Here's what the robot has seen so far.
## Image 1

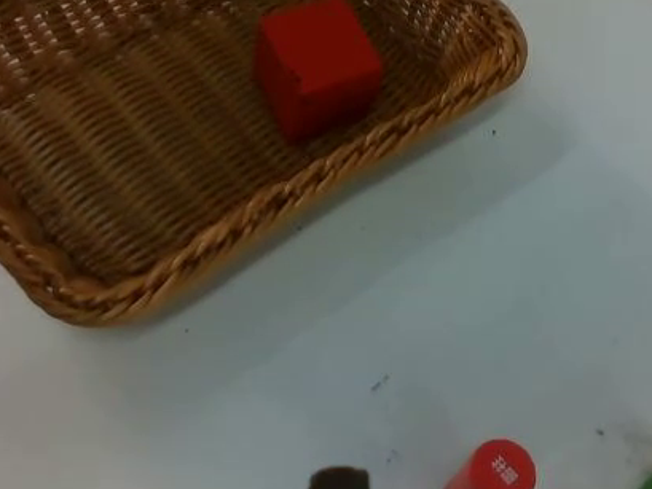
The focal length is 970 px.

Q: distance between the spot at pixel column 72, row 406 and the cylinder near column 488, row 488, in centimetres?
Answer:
19.4cm
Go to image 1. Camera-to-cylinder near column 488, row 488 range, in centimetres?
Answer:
39.6cm
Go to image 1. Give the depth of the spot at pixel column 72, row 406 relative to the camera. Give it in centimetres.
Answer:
45.2cm
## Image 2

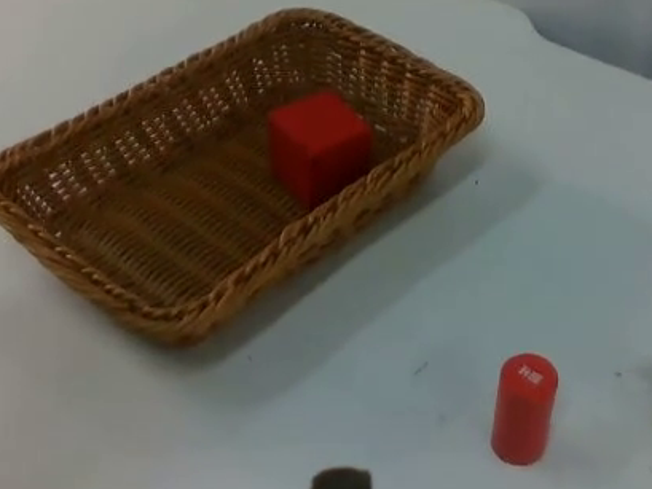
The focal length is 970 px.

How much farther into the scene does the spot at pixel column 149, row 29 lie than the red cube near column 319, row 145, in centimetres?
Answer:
22.9cm
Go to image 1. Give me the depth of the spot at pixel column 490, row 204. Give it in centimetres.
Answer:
53.8cm
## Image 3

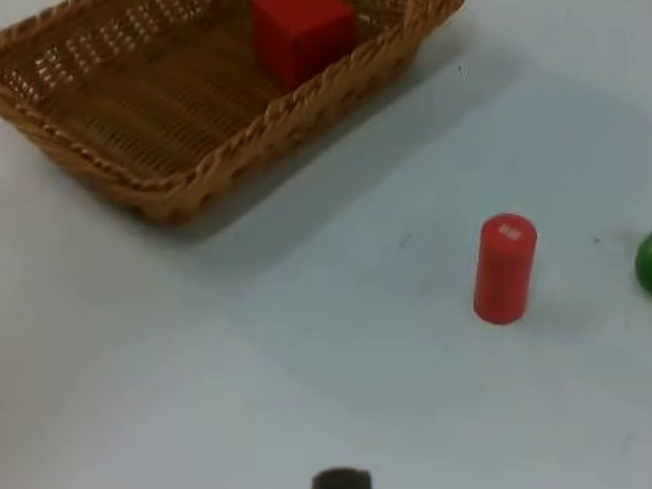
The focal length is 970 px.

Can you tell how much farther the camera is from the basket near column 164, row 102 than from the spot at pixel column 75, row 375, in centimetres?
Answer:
13.5cm
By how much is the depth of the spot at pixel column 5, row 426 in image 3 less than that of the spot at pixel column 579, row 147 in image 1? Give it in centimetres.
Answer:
7.7cm
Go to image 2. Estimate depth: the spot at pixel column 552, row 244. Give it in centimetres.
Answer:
62.6cm
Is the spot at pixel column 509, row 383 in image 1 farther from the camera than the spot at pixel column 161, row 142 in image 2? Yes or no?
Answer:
no
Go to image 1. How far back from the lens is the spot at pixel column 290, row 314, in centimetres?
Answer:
48.9cm
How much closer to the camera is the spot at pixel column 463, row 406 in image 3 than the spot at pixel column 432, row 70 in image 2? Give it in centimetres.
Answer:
17.5cm
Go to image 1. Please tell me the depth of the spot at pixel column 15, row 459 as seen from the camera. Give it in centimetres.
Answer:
43.7cm
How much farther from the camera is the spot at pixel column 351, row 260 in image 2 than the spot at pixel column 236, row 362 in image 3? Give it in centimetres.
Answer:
10.8cm
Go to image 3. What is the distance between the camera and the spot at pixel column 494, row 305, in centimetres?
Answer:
51.1cm
